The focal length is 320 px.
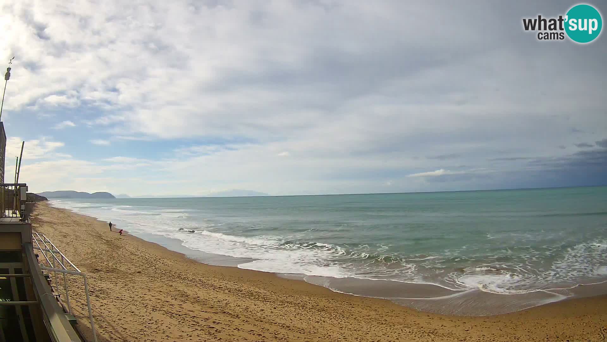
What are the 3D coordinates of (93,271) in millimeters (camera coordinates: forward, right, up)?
(13445, -8828, -4198)

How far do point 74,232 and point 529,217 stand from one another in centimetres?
4905

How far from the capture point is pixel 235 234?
29594mm

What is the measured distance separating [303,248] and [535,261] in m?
13.1

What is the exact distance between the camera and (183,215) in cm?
5747

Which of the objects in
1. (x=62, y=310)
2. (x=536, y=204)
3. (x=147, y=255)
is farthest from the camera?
(x=536, y=204)

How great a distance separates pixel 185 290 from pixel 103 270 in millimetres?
4960

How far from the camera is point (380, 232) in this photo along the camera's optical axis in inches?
1148

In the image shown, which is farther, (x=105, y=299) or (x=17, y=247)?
(x=105, y=299)

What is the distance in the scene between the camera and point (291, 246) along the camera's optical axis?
22.6 metres

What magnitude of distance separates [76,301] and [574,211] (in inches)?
2278

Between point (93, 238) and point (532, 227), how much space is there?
37.6m

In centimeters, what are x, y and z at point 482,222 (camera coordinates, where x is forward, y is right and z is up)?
(3672, 2049, -585)

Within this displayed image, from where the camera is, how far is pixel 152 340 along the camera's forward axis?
7.12 m

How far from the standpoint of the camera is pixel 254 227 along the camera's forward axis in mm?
35906

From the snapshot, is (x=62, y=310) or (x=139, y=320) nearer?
(x=62, y=310)

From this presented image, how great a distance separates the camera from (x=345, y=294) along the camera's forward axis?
39.2 ft

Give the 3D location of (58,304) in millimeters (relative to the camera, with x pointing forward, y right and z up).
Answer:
(6441, -4928, -2685)

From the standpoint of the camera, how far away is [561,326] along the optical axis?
880 cm

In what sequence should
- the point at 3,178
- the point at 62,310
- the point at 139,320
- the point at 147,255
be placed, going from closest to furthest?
1. the point at 62,310
2. the point at 139,320
3. the point at 3,178
4. the point at 147,255

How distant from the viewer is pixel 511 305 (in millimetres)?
10406

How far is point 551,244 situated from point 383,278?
14.7 m

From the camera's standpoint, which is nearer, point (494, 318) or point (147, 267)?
point (494, 318)
